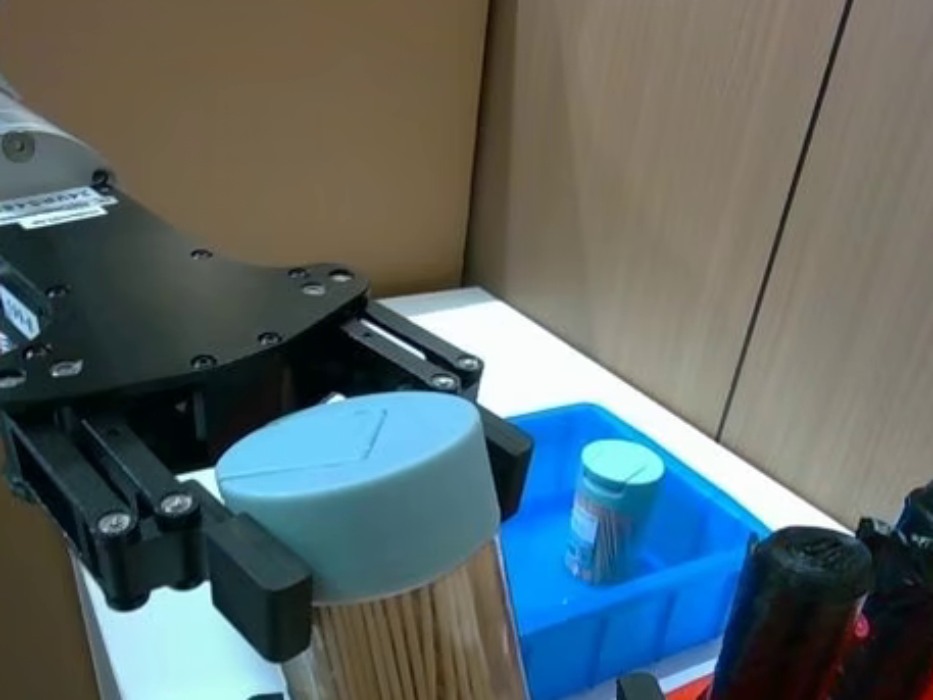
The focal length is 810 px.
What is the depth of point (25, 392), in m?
0.146
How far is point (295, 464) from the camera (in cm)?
13.9
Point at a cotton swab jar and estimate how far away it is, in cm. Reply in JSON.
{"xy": [407, 690], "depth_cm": 14.0}
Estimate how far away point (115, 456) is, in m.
0.141
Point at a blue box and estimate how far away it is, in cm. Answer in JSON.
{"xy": [584, 637], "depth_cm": 39.9}
